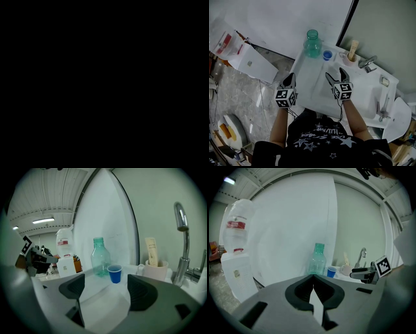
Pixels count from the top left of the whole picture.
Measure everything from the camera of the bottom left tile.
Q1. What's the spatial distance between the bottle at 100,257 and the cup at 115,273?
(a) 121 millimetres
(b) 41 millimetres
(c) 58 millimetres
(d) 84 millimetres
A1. a

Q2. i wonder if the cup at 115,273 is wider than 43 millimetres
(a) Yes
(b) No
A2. a

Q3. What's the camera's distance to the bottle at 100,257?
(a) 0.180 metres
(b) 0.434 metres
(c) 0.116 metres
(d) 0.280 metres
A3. d

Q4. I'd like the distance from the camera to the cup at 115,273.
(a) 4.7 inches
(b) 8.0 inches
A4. b

